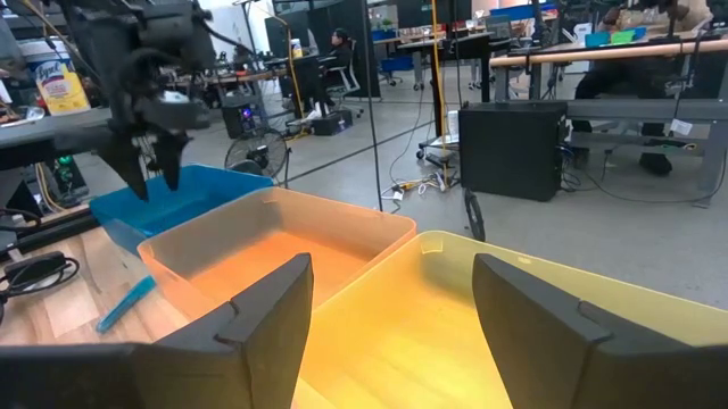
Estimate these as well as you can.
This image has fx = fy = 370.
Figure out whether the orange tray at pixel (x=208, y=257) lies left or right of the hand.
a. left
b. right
a
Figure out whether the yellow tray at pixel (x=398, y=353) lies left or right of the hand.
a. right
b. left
a
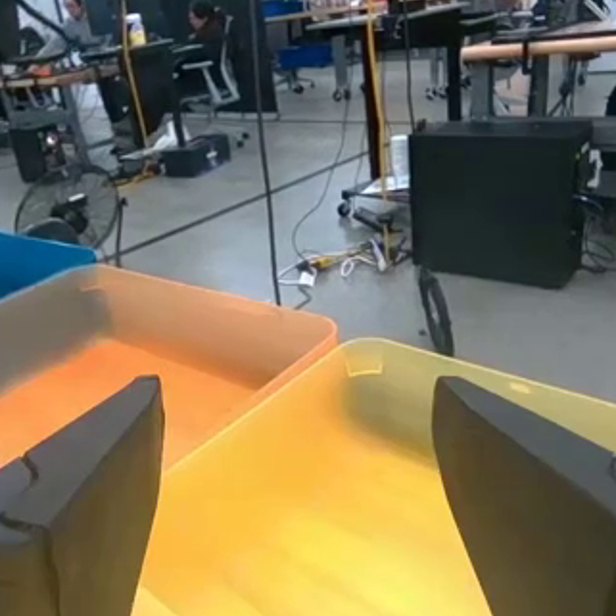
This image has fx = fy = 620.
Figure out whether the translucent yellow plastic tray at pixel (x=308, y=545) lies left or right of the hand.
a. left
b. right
b
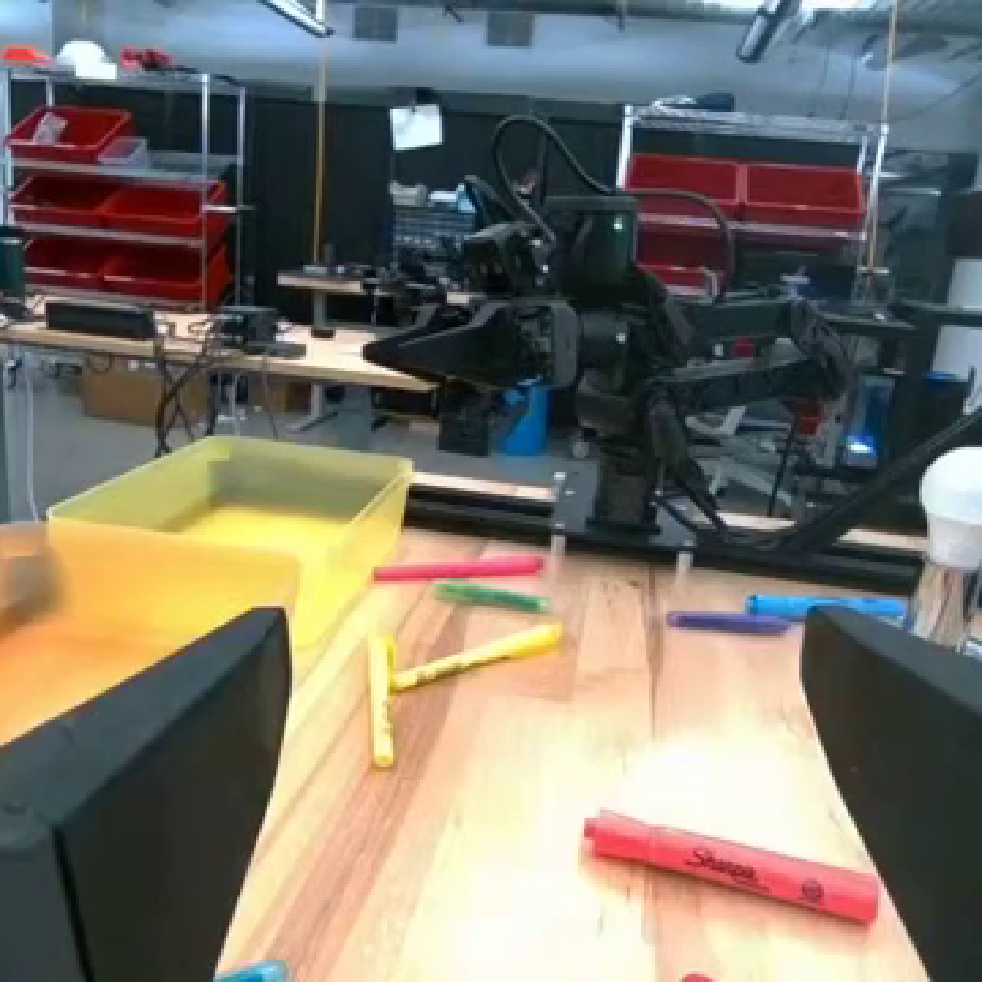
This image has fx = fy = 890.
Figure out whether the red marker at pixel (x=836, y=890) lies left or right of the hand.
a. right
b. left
a
